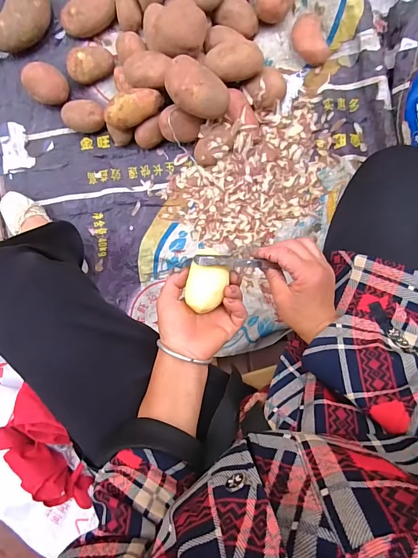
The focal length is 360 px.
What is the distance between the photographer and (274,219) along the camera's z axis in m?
0.79

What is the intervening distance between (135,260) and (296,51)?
0.53 meters

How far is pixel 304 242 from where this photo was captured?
453 millimetres

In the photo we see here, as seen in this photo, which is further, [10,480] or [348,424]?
[10,480]

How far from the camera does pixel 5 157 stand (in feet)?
2.71

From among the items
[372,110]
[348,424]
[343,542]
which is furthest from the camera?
[372,110]

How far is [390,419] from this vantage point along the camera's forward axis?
0.34 metres

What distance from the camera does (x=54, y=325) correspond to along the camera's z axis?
1.274ft

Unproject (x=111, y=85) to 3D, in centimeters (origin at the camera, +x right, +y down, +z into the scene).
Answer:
(-21.1, -41.2, 82.1)

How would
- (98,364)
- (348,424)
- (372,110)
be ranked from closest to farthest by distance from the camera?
(348,424), (98,364), (372,110)

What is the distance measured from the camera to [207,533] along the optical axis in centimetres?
21.3

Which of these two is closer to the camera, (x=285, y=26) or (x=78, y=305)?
(x=78, y=305)

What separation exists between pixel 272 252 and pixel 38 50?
743 millimetres

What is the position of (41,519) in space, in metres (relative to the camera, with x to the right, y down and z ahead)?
(-0.370, 0.531, 0.750)

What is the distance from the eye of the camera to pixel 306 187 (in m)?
0.79

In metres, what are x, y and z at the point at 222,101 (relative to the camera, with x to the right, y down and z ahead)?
(0.024, -0.329, 0.714)

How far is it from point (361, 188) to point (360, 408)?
0.31 m

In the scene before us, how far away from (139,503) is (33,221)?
633 mm

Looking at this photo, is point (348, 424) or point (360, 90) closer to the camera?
point (348, 424)

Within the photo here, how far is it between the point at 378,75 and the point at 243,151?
283 millimetres

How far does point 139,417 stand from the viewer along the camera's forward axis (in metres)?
0.40

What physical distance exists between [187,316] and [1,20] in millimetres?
763

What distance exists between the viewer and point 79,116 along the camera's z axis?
77.4cm
